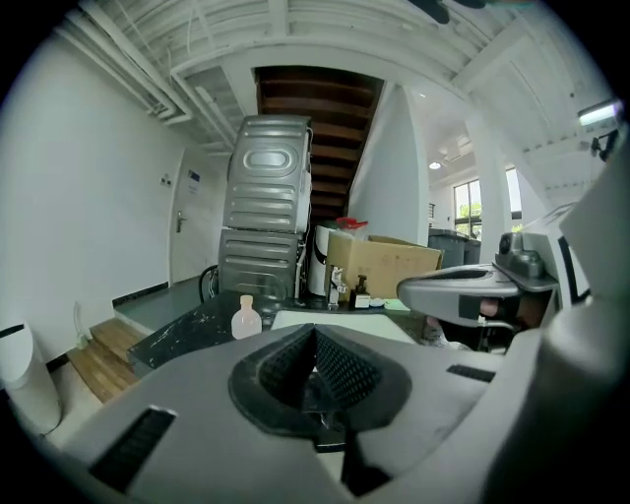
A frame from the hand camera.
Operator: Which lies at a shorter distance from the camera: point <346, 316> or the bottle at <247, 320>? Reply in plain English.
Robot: The bottle at <247, 320>, by the look of it.
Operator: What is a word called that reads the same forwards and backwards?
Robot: A palindrome
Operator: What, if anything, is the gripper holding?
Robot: Nothing visible
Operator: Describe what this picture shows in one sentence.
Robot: A fisheye view over a grey gripper shows a white-walled room with a dark counter holding bottles and a cardboard box, two stacked grey metal appliances, and a brown staircase behind them.
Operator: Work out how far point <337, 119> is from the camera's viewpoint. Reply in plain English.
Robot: 1357 mm or so.
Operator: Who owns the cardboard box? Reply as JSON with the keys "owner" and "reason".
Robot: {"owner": null, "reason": "The photo can't show who owns the box."}
